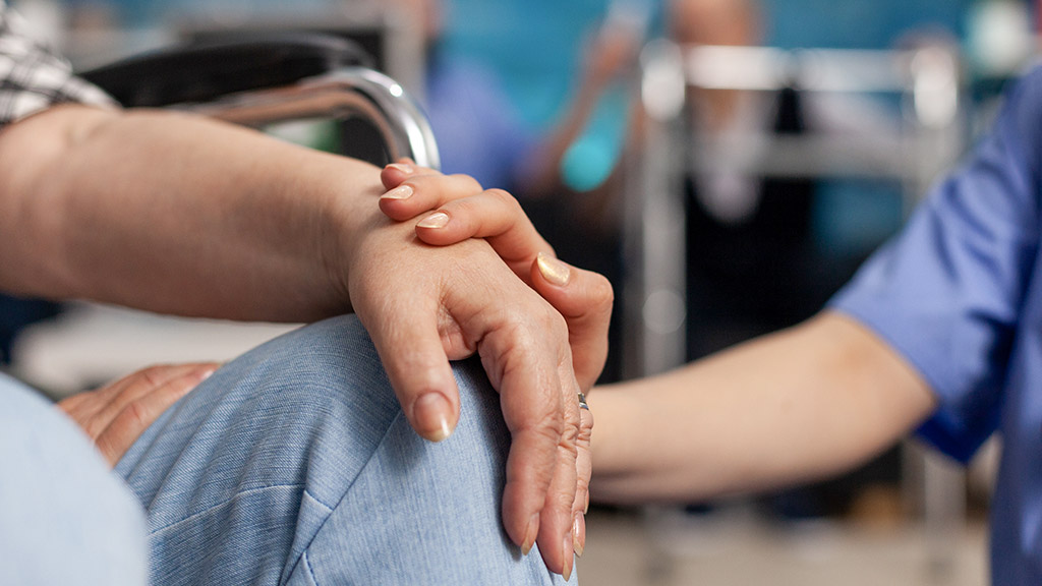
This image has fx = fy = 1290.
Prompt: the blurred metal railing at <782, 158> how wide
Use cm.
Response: The blurred metal railing at <782, 158>: about 52.2 cm.

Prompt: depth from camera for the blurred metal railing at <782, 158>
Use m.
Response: Close to 2.027 m.

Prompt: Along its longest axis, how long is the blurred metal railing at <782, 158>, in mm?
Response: It's 850 mm long.

